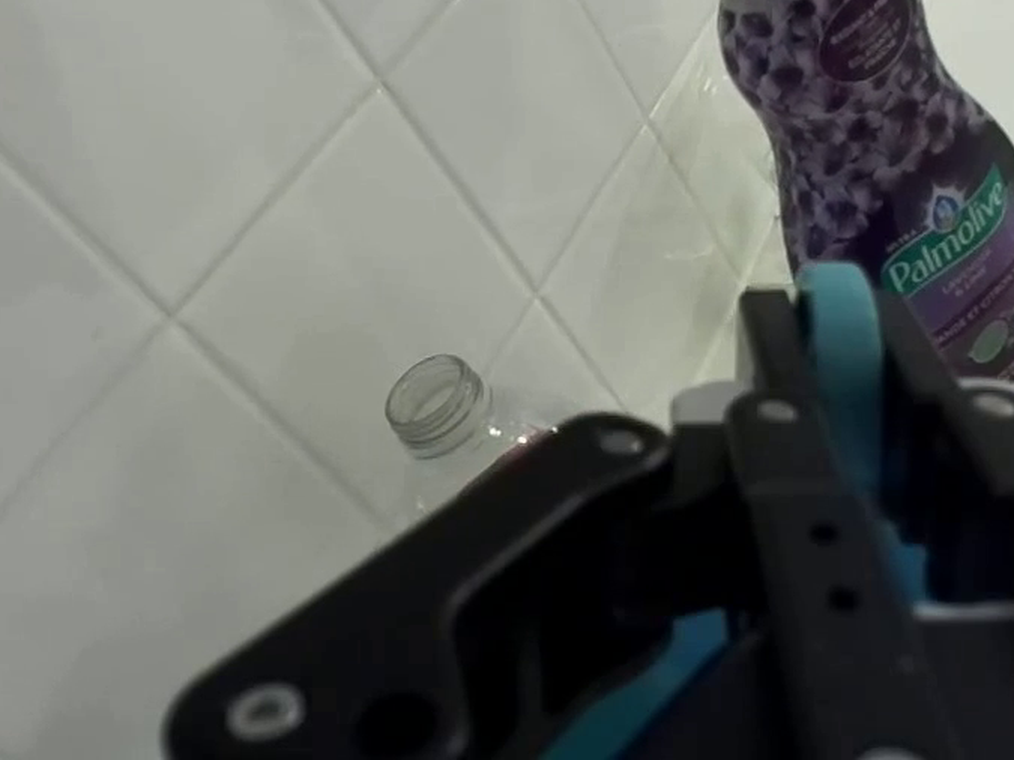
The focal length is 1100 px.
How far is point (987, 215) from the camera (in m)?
0.397
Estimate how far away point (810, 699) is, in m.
0.075
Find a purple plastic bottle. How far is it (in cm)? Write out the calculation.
Pixel: (908, 202)
Endpoints: (775, 161), (973, 97)
Apparent size = sqrt((973 - 775)**2 + (161 - 97)**2) = 208 px
Actual size ~ 7.1 cm
Depth = focal length * actual size / apparent size = 1100 * 7.1 / 208 = 37.5 cm
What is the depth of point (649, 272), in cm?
51.8
